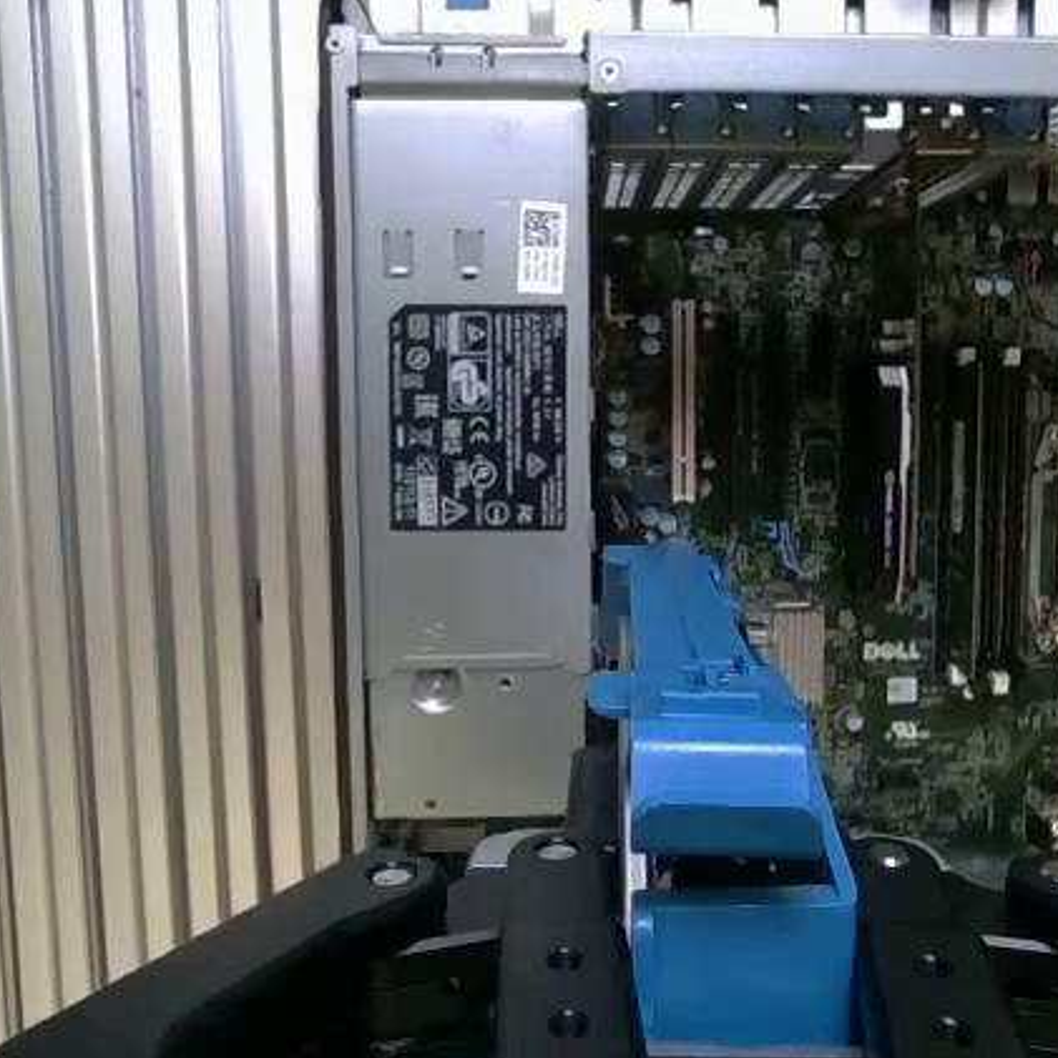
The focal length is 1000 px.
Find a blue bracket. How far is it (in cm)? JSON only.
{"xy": [740, 966], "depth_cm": 10.1}
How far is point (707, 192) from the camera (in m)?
0.39
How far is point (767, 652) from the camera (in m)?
0.44
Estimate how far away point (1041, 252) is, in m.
0.44
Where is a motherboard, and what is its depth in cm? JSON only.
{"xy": [973, 438], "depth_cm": 43.9}
